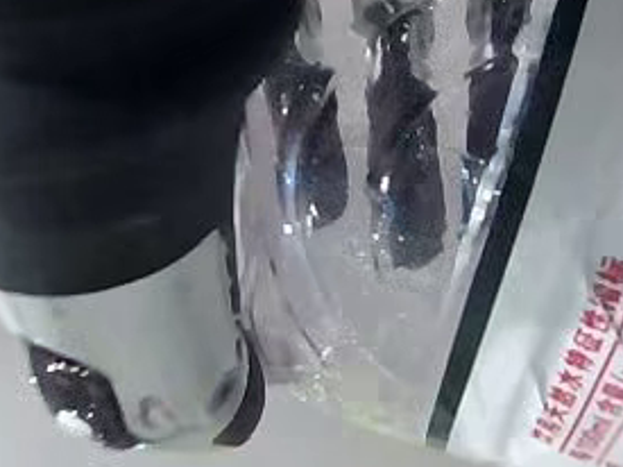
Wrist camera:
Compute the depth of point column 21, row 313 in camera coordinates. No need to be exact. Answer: 74 mm from the camera.
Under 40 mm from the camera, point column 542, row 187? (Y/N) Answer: N
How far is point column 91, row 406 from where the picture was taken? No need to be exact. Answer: 82 mm or so.
